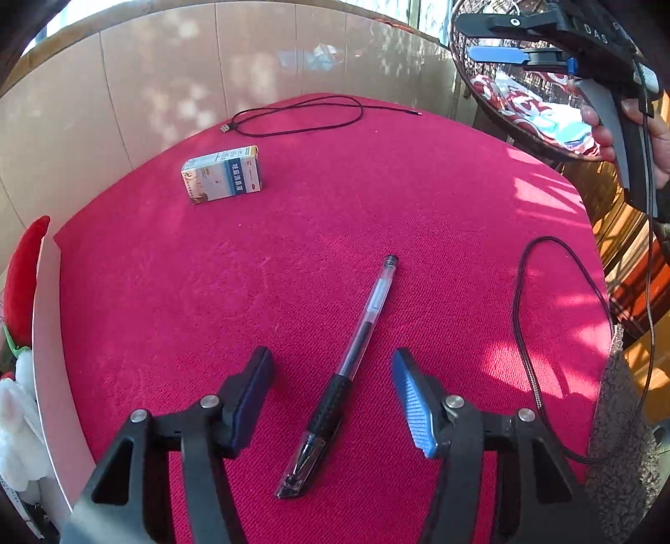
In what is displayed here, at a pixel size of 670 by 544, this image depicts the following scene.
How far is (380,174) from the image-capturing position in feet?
0.776

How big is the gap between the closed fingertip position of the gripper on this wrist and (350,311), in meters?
0.025

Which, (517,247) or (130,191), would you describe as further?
(130,191)

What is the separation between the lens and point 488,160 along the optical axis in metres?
0.281

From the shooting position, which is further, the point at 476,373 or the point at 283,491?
the point at 476,373

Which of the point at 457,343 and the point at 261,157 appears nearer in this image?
the point at 457,343

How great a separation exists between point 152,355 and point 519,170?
1.503 feet

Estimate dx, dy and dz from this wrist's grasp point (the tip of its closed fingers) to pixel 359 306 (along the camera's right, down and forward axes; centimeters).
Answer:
(1.6, -2.2, 1.5)

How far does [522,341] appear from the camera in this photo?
0.127 meters

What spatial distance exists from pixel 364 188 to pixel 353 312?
0.127 metres

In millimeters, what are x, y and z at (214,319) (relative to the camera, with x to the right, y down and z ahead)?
(-68, 21, 139)

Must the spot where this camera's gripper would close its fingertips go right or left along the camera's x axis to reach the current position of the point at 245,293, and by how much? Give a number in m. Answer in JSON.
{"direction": "left", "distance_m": 0.052}

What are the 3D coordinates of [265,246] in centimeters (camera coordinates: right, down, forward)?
(-4.6, -2.5, 17.4)

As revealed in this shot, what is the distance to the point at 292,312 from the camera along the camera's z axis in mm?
143

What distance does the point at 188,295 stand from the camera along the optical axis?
5.82 inches

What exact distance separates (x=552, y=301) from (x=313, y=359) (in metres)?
0.185

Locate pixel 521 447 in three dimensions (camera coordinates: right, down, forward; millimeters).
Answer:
(55, 47, 47)

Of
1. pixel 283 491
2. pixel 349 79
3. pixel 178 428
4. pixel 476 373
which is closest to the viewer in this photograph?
pixel 178 428

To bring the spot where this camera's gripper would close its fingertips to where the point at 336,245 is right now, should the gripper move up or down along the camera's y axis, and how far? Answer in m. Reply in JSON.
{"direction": "up", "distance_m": 0.061}

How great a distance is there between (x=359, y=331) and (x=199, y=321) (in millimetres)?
93

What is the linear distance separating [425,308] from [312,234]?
3.63 inches

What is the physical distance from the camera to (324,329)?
0.448ft

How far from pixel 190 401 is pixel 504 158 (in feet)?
1.516

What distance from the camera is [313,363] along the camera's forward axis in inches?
4.94

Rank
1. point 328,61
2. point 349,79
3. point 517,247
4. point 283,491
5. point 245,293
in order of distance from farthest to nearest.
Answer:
point 349,79
point 328,61
point 517,247
point 245,293
point 283,491

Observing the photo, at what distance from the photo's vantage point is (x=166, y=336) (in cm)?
13.0

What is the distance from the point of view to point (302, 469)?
0.089 meters
